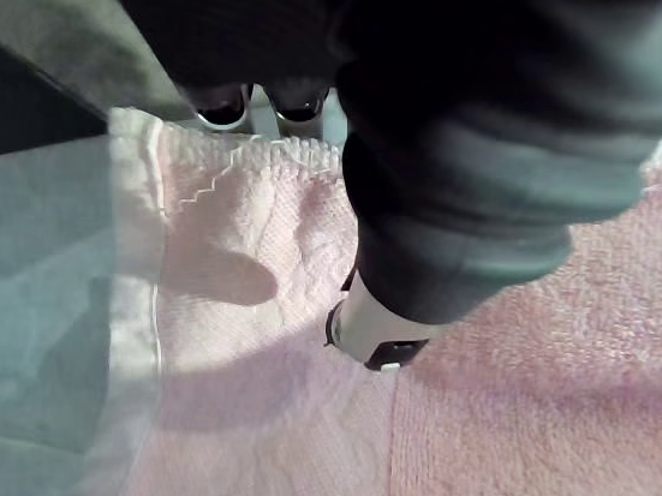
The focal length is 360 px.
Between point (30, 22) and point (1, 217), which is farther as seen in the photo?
point (1, 217)

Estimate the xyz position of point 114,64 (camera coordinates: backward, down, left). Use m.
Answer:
(-0.155, -0.075, 0.088)

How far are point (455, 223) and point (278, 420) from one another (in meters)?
0.12

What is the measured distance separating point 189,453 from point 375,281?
13.5cm

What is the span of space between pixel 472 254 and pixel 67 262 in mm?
204

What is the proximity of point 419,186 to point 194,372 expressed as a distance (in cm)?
15.1

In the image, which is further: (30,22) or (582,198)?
(30,22)

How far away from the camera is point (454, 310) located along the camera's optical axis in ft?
0.24

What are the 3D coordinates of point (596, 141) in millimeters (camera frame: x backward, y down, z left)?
(-51, -15, -38)

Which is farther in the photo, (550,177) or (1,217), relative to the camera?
(1,217)

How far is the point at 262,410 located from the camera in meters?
0.16

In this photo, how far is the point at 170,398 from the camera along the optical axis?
6.78 inches

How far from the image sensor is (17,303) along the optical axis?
0.20 metres

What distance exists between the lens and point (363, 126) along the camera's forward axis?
0.203ft

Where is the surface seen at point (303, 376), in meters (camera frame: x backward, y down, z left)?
(-0.153, 0.054, 0.012)

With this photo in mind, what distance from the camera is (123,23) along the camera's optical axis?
0.460 ft

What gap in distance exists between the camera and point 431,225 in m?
0.06

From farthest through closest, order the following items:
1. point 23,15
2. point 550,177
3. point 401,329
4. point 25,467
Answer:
point 25,467 → point 23,15 → point 401,329 → point 550,177

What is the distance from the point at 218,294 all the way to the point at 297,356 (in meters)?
0.04

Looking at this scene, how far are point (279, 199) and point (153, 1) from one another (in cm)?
7.9

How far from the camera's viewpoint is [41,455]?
0.571 ft

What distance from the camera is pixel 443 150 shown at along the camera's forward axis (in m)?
0.05

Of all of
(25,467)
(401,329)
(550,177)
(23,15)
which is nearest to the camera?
(550,177)
